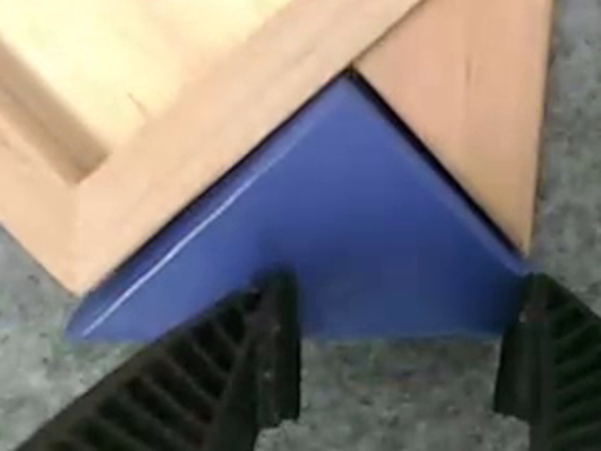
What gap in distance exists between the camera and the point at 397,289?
0.12m

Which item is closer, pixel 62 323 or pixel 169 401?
pixel 169 401

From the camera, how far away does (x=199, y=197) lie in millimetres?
123

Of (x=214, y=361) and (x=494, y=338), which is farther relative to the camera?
(x=494, y=338)

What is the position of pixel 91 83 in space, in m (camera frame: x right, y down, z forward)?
(-0.026, -0.018, 0.122)

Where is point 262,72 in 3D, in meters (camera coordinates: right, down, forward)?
(-0.005, -0.019, 0.117)

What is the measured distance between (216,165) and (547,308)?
44mm

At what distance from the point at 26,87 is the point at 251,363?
45mm

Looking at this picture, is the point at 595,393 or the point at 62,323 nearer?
the point at 595,393

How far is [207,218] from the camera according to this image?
12.0 cm

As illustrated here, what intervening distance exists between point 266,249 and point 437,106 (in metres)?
0.03

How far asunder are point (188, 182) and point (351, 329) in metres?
0.03

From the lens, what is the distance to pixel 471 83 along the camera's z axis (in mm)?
120

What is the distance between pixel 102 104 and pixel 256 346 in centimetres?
3.8

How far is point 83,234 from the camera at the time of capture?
0.12 m

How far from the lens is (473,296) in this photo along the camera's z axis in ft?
0.41

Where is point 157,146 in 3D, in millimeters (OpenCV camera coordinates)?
(-18, -10, 119)

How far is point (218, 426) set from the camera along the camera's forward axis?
0.10 m

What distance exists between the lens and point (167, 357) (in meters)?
0.11

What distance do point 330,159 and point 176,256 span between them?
23mm

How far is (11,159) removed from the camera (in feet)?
0.39
